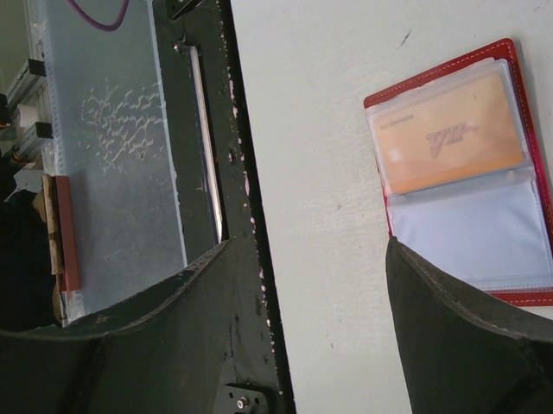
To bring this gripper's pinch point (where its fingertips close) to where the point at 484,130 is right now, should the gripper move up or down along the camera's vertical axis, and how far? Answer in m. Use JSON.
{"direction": "up", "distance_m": 0.062}

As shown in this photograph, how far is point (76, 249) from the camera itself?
0.676 meters

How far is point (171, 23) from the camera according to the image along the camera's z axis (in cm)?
44.7

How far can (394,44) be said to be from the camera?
0.261 meters

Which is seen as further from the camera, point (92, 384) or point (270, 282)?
point (270, 282)

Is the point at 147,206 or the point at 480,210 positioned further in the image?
the point at 147,206

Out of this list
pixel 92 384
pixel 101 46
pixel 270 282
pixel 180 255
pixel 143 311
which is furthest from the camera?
pixel 101 46

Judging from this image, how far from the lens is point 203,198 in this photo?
1.372ft

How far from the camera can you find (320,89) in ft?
1.011

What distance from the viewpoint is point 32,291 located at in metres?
0.888

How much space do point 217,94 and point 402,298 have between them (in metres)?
0.334

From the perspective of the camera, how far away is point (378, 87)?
0.890 ft

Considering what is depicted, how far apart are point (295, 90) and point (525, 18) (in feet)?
0.588

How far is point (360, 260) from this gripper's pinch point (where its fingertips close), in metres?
0.152

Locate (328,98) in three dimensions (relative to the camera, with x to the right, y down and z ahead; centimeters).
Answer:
(4.3, -8.9, 30.3)

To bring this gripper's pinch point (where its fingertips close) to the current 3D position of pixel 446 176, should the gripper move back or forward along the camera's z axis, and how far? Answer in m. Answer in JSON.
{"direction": "forward", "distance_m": 0.080}

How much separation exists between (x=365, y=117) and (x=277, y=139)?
0.094 metres

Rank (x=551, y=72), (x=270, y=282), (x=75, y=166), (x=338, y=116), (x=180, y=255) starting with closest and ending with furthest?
(x=551, y=72), (x=338, y=116), (x=270, y=282), (x=180, y=255), (x=75, y=166)

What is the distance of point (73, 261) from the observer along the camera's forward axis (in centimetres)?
66.9

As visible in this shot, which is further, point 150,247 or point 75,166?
point 75,166

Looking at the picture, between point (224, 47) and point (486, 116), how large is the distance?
0.277 m

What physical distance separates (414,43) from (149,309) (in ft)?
0.815

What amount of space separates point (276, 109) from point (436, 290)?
28.1cm

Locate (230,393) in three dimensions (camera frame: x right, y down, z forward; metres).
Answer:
(-0.047, 0.196, 0.394)

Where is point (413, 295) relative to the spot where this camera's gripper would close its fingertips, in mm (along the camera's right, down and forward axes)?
(26, 9, -43)

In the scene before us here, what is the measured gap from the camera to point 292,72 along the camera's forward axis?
33.0 centimetres

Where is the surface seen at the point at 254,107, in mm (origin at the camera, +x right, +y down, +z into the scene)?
(-20, -96, 365)
